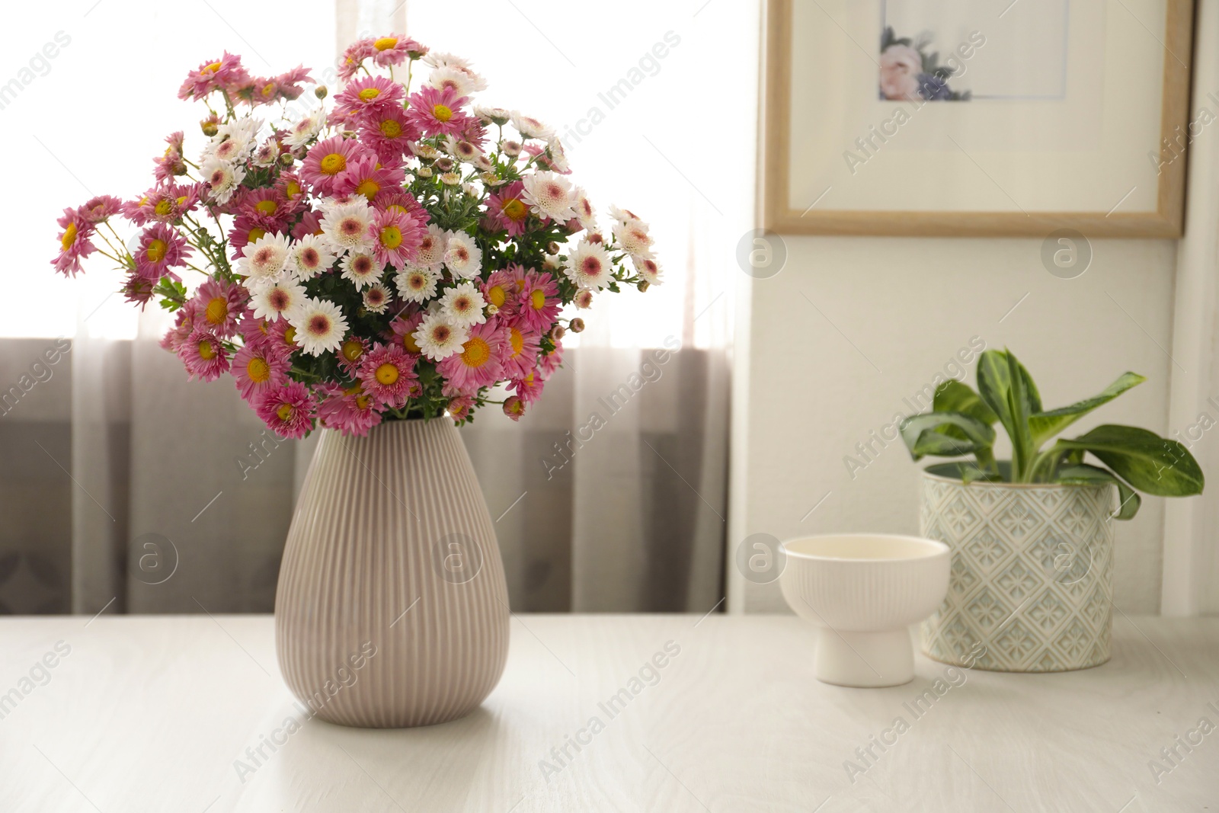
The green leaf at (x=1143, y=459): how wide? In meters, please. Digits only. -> 0.042
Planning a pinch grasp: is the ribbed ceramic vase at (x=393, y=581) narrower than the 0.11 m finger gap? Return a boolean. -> false
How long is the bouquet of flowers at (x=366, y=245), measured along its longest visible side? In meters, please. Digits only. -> 0.376
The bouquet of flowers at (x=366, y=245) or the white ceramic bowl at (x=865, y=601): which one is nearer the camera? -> bouquet of flowers
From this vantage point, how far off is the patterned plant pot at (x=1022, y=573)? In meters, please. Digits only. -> 1.111
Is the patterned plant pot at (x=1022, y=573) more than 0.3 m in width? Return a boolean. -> false
